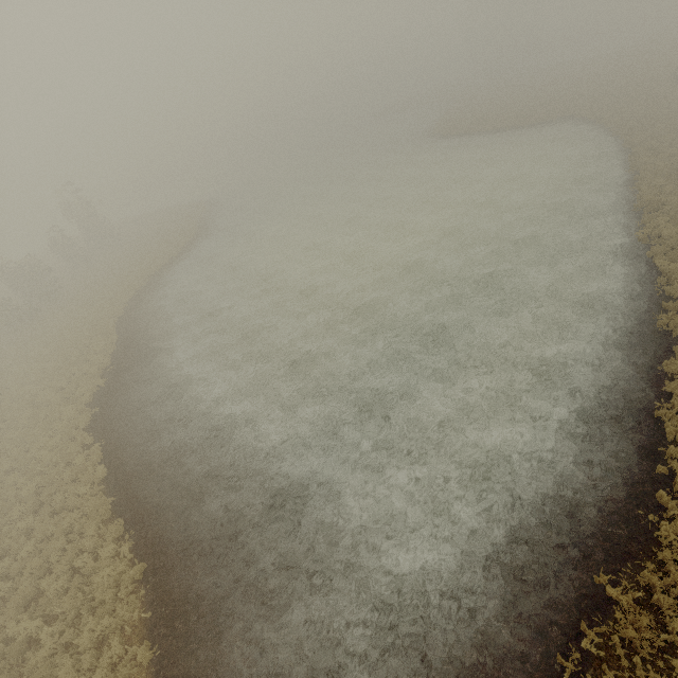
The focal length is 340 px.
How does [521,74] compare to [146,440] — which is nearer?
[146,440]

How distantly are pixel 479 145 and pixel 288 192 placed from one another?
926 inches

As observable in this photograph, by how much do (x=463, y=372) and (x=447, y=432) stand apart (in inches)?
126

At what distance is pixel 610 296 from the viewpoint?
52.3 feet

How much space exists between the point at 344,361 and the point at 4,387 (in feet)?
79.6

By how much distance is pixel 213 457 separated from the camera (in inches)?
574

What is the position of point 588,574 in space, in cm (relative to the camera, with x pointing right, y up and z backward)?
(638, -602, -866)

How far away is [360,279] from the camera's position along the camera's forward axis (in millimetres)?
23312

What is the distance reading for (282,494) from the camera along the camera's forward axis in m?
12.5

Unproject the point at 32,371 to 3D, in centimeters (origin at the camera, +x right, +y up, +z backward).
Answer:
(-2094, -221, -2314)

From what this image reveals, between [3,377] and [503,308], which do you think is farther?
[3,377]

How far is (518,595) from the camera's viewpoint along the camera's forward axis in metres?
8.73

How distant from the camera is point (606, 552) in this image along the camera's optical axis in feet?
29.2

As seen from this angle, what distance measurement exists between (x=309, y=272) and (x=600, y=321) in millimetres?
18113

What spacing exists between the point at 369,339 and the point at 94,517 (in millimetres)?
13966

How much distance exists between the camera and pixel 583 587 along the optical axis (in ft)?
27.9

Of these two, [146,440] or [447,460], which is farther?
[146,440]

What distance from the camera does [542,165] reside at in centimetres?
3023

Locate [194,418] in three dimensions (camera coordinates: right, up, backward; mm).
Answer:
(-7105, -3930, -16656)

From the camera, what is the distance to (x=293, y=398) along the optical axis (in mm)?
16125

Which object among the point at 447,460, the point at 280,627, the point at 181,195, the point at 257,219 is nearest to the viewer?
the point at 280,627

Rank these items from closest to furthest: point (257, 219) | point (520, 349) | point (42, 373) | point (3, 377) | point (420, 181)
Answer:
1. point (520, 349)
2. point (42, 373)
3. point (3, 377)
4. point (420, 181)
5. point (257, 219)
